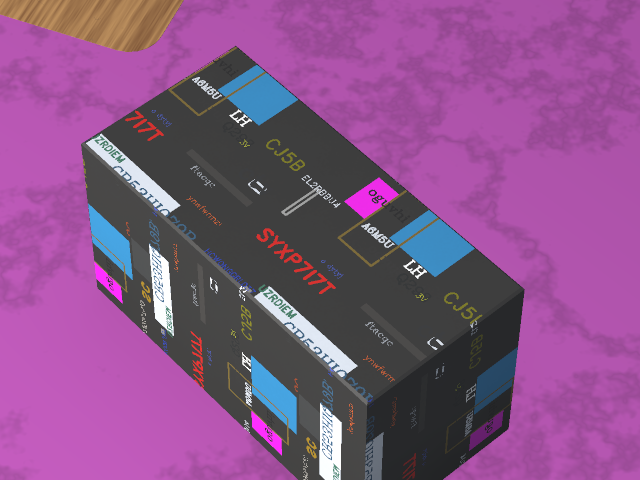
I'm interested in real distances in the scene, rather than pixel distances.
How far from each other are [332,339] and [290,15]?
20.6 cm

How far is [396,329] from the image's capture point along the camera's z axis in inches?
25.96

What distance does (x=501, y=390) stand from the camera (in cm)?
70.2

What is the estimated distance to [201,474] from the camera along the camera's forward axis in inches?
28.12

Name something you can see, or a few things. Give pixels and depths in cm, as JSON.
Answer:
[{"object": "box", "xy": [300, 281], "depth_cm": 67.0}]

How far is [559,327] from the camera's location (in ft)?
2.46

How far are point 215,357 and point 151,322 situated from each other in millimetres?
34

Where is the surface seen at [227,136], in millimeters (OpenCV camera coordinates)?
(-27, -31, 704)

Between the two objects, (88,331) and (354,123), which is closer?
(88,331)

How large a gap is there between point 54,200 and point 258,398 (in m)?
0.12

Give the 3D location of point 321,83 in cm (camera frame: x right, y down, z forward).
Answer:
(0.1, -5.3, 81.3)

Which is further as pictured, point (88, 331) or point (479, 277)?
point (88, 331)

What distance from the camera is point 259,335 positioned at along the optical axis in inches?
26.61

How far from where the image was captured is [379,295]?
66.7cm

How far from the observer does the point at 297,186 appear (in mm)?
692

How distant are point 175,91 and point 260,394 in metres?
0.10

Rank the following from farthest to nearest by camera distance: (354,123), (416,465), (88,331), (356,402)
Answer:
1. (354,123)
2. (88,331)
3. (416,465)
4. (356,402)

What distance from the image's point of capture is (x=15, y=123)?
31.56 inches
